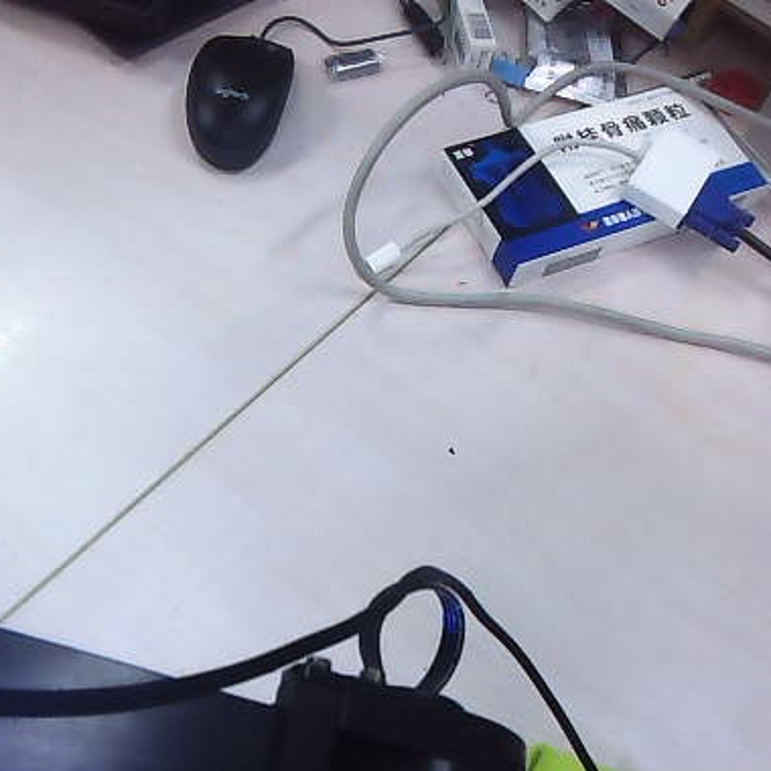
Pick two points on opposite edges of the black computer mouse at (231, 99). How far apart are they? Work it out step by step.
Physical span ~ 5.8 cm
Edges: (187, 85), (280, 116)
Span in pixels = sqrt((280 - 187)**2 + (116 - 85)**2) = 98 px
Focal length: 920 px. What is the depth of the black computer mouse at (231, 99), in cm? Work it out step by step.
Distance = focal length * physical span / span in pixels = 920 * 5.8 / 98 = 54.4 cm
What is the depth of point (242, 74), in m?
0.562
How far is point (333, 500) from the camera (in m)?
0.478
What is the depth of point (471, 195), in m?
0.555
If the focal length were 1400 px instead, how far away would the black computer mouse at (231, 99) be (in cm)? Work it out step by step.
Distance = focal length * physical span / span in pixels = 1400 * 5.8 / 98 = 82.9 cm
